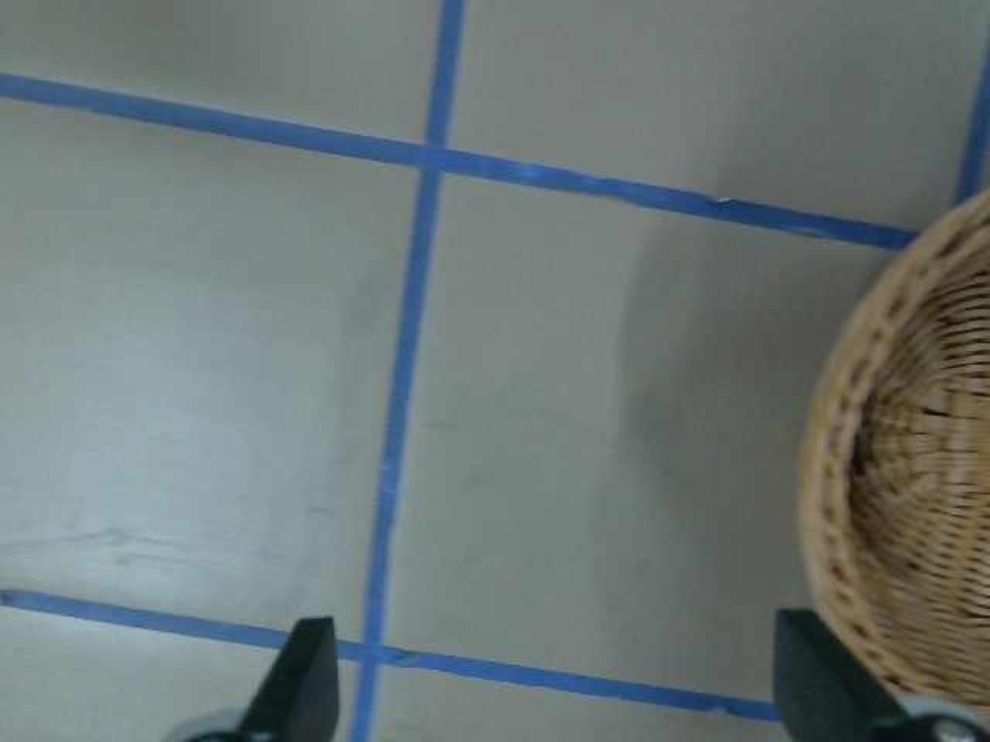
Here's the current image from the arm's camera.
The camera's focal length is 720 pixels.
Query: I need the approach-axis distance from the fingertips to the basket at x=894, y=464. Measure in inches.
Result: 7.0 in
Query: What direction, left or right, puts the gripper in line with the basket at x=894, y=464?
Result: Right
